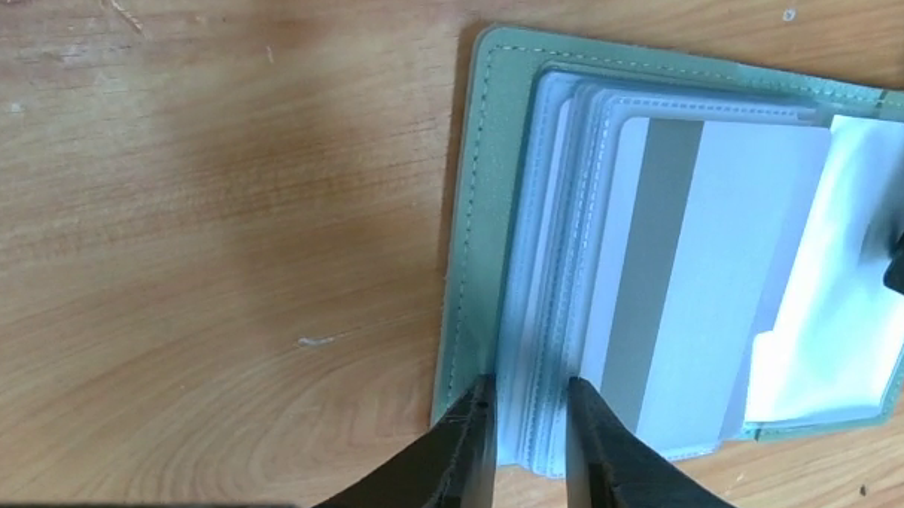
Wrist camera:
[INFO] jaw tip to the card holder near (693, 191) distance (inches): 2.2
